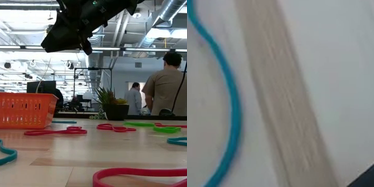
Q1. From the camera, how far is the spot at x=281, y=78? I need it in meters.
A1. 0.131 m

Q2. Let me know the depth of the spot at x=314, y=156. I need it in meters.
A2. 0.121 m

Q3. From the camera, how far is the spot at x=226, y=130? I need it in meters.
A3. 0.129 m

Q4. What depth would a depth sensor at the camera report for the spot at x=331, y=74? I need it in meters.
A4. 0.129 m

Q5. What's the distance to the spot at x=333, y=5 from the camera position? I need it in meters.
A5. 0.138 m

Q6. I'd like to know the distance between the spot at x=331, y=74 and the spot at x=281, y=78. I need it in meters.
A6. 0.015 m

